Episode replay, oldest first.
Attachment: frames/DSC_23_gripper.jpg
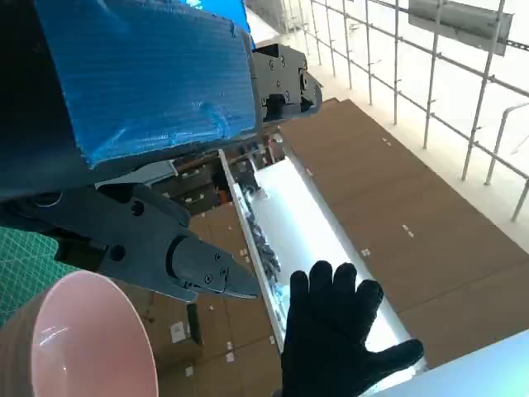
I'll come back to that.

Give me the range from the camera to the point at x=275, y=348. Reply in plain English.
Roughly 2.02 m from the viewpoint.
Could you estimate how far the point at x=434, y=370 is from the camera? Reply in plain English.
Around 0.95 m.
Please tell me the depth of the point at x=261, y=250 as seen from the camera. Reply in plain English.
I'd estimate 2.72 m.
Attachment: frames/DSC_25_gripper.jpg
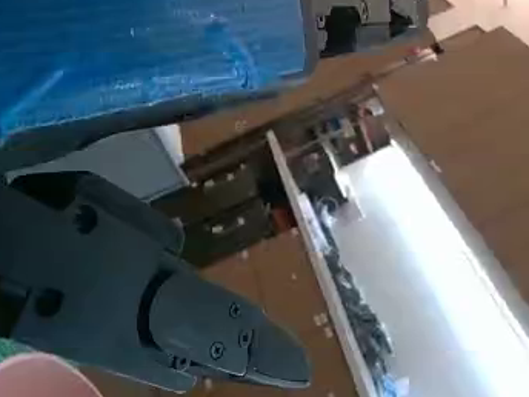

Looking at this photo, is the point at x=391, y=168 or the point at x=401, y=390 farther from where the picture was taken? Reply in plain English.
The farther one is the point at x=391, y=168.
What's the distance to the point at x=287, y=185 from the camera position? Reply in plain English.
It's 3.13 m away.
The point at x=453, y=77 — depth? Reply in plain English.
3.14 m or so.
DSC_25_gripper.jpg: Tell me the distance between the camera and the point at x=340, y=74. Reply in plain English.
Its depth is about 3.55 m.
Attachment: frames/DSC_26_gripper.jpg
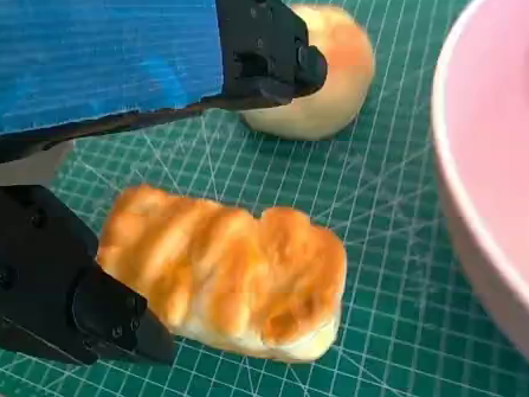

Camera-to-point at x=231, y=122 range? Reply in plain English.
Somewhere near 0.27 m.
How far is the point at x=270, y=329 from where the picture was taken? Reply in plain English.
Looks like 0.17 m.
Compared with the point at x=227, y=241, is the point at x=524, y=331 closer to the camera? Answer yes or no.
Yes
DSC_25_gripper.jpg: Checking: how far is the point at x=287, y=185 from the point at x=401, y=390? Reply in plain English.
The distance is about 1.19 m.
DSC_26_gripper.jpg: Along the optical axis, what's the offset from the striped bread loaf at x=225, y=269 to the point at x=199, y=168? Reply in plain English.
Looks like 0.08 m.
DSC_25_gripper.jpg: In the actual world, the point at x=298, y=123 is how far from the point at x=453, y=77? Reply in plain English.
The distance is about 0.89 m.
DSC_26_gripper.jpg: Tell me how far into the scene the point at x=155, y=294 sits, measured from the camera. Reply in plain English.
0.18 m, roughly.
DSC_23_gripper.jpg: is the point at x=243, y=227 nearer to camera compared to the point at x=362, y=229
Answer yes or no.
No
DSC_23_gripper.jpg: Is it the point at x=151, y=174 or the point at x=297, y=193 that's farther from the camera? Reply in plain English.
The point at x=297, y=193 lies farther out.
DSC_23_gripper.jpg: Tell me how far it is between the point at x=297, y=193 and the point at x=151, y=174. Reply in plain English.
Just about 2.17 m.
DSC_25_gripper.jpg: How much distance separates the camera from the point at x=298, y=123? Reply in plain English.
Maybe 3.45 m.
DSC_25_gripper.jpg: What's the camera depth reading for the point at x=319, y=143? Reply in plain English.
Around 3.40 m.
